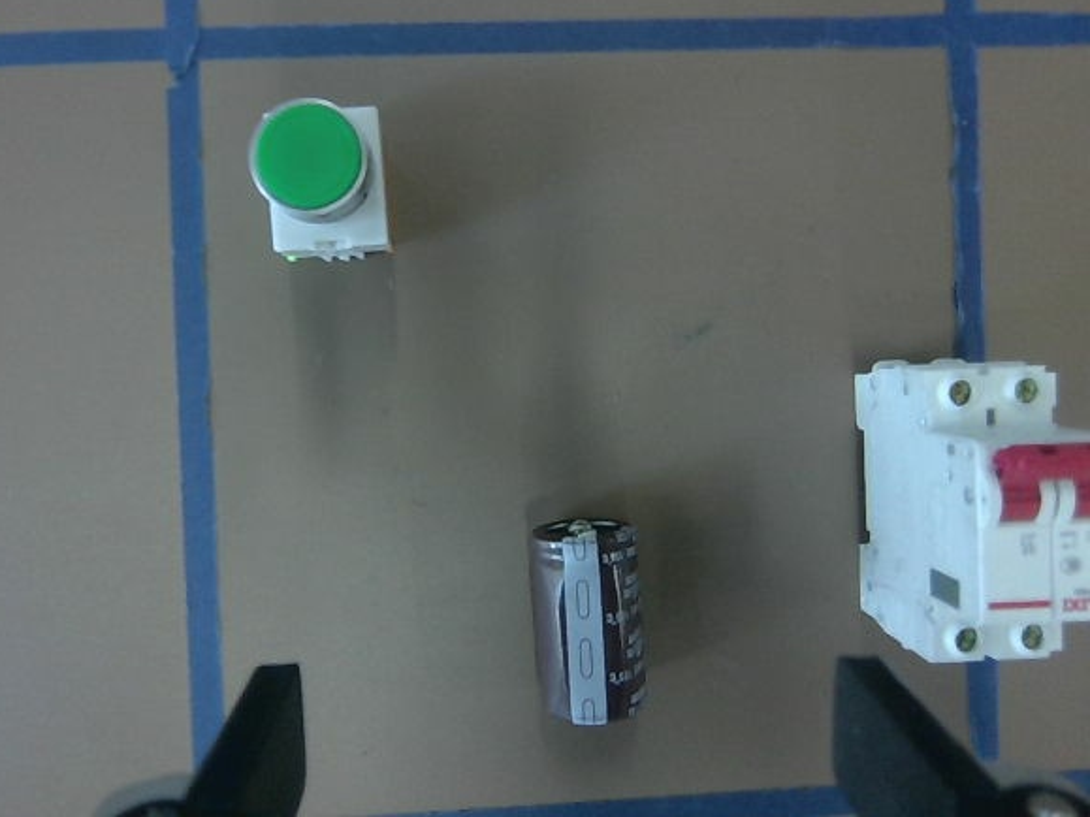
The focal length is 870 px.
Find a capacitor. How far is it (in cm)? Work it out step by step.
Pixel: (590, 646)
Edges: (580, 520), (596, 723)
Apparent size = √((596 − 580)² + (723 − 520)²) = 204 px
Real size ≈ 5.7 cm
Depth = focal length × real size / apparent size = 870 × 5.7 / 204 = 24.3 cm
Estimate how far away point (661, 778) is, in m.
0.274
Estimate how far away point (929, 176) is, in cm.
27.4
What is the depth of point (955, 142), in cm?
27.4
